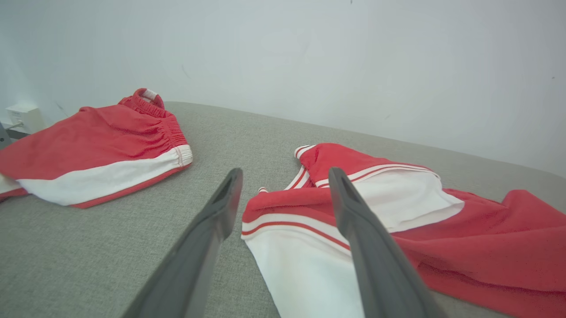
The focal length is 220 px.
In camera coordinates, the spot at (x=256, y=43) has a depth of 0.543 m.
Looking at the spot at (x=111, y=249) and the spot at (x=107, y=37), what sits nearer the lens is the spot at (x=111, y=249).
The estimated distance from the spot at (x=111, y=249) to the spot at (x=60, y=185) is 0.094 m.
